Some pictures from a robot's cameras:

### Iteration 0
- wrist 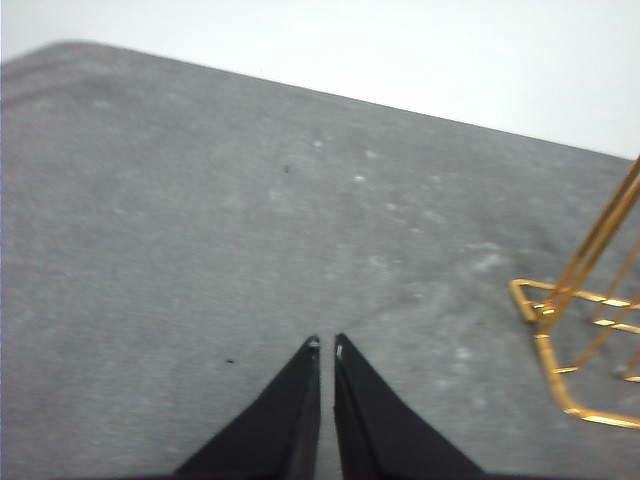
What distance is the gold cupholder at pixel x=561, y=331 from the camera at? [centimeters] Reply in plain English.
Depth: 34.6 cm.
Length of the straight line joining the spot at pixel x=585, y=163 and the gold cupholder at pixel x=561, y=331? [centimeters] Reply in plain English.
It's about 44.1 cm.
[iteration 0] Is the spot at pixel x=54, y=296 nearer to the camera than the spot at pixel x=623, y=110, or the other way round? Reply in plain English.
the spot at pixel x=54, y=296
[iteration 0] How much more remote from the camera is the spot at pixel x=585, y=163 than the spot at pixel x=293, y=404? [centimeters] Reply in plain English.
About 59.9 cm further away.

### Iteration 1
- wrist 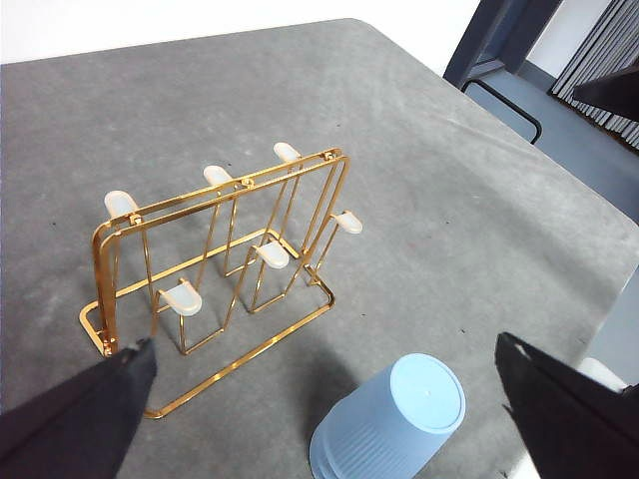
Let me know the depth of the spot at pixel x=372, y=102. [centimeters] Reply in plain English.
Approximately 86.1 cm.
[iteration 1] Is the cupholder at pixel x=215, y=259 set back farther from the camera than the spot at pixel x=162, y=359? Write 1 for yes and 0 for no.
1
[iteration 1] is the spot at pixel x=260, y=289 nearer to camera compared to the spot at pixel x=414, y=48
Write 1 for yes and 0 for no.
1
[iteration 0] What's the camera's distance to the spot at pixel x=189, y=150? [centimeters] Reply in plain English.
Close to 45.5 cm.
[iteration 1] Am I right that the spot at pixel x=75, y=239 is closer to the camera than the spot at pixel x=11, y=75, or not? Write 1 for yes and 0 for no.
1
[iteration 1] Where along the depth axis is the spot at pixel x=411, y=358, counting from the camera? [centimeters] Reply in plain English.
Estimated at 33.1 cm.
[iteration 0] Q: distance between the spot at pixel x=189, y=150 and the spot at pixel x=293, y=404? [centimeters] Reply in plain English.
Close to 40.9 cm.
